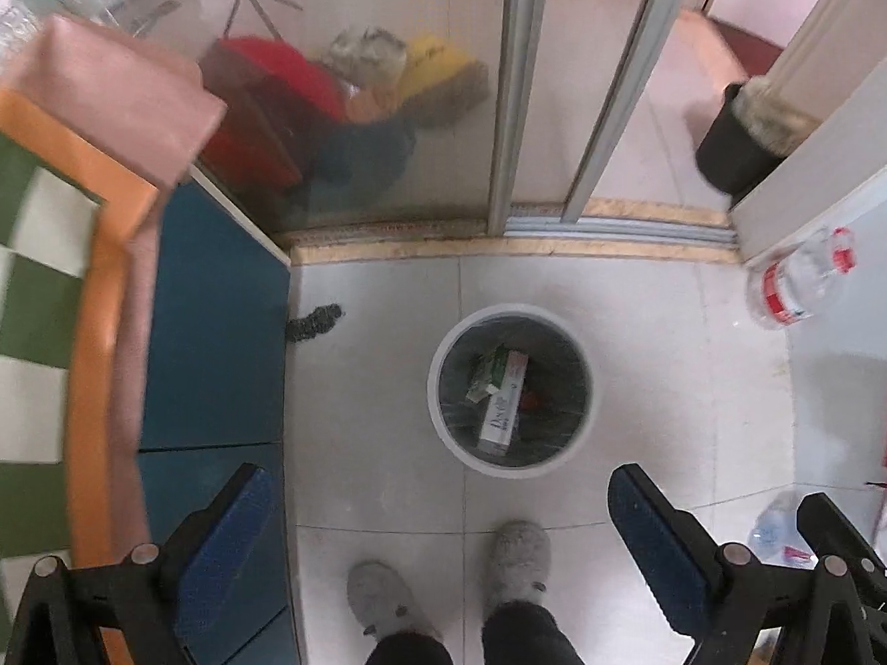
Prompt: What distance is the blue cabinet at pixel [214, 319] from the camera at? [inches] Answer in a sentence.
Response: The camera sees the blue cabinet at pixel [214, 319] at a depth of 20.2 in.

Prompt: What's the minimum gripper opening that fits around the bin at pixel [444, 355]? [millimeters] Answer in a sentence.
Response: The width across the bin at pixel [444, 355] works out to 240 mm.

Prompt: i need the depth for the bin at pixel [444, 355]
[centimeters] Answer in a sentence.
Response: The camera is separated from the bin at pixel [444, 355] by 58.2 cm.

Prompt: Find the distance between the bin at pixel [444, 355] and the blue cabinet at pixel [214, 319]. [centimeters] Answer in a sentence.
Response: The straight-line distance between the bin at pixel [444, 355] and the blue cabinet at pixel [214, 319] is 33.4 cm.

